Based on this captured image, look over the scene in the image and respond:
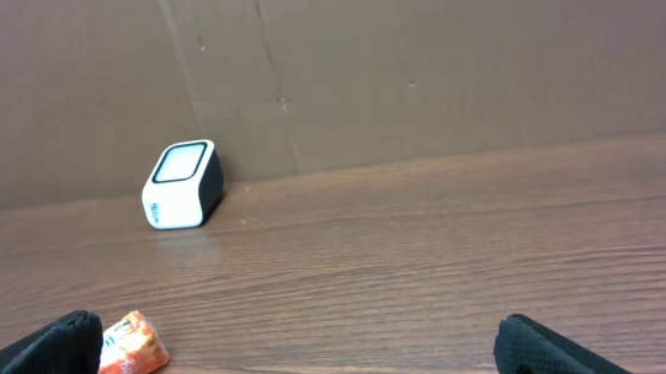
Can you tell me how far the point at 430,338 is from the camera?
0.32 metres

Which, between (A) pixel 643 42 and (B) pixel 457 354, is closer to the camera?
(B) pixel 457 354

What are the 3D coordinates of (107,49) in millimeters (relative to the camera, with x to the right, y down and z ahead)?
(-356, -217, 606)

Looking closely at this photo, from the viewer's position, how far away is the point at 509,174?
1.751 ft

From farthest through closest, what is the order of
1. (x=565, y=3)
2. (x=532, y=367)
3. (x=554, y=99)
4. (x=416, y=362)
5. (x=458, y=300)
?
(x=554, y=99)
(x=565, y=3)
(x=458, y=300)
(x=416, y=362)
(x=532, y=367)

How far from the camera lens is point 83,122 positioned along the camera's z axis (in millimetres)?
673

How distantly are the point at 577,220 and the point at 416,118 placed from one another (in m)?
0.26

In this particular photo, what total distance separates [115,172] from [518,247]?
670mm

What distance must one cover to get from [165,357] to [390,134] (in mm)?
433

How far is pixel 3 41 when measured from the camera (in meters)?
0.62

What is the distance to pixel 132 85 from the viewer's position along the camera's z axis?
24.79 inches

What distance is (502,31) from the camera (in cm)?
53.6

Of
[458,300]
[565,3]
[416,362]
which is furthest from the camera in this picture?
[565,3]

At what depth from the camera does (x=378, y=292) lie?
1.233 ft

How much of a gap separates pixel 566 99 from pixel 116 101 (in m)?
0.69

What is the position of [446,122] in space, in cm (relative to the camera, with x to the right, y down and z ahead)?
(16.6, -9.5, 60.1)

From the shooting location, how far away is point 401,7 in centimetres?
53.6

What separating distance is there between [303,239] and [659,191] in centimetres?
38.8

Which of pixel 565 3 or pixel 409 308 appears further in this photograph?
pixel 565 3

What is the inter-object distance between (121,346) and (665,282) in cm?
43.4

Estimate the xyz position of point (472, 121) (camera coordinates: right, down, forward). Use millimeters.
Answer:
(202, -96, 595)

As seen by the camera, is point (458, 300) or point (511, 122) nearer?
point (458, 300)

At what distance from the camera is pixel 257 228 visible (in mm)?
519
